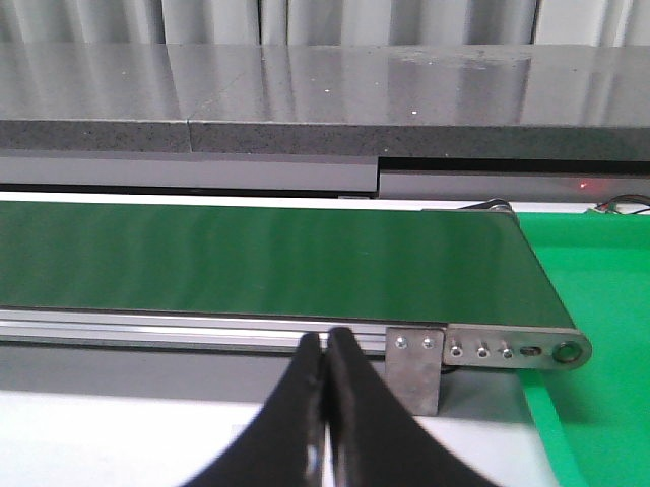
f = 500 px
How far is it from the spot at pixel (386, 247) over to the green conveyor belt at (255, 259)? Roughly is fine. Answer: Roughly 97 mm
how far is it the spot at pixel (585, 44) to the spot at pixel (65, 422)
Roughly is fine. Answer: Roughly 1174 mm
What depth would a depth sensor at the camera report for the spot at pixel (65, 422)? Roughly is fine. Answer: Roughly 319 mm
